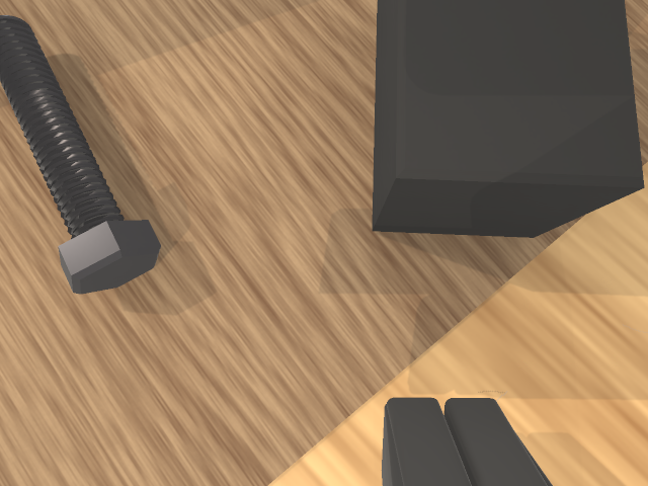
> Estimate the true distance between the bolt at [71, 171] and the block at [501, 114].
8.9 centimeters
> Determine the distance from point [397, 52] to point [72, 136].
7.7 centimeters
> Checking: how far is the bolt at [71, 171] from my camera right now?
9.6 centimeters
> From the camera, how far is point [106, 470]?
9.8 centimeters
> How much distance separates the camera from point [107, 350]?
10.3 centimeters
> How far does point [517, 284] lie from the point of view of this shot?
10.6 centimeters
